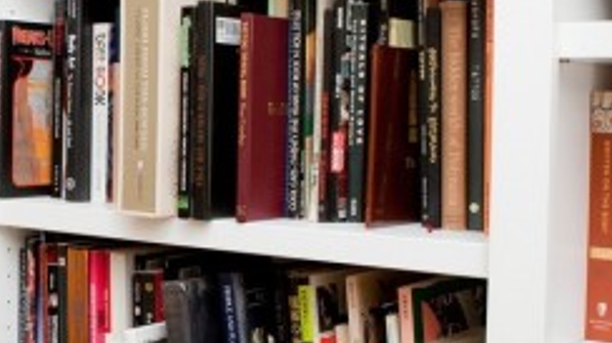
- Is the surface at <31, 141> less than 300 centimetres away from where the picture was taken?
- yes
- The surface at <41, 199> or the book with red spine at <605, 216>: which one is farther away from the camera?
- the surface at <41, 199>
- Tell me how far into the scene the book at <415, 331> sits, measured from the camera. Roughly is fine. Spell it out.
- one hundred seventy-three centimetres
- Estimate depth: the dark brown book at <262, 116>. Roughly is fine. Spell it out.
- one hundred eighty-two centimetres
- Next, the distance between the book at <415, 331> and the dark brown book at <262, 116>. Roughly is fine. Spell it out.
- twenty-six centimetres
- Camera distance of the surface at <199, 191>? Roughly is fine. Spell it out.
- one hundred eighty-three centimetres
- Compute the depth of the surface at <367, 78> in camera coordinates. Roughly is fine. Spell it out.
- one hundred seventy-six centimetres
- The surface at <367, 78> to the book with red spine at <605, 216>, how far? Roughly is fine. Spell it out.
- twenty-six centimetres
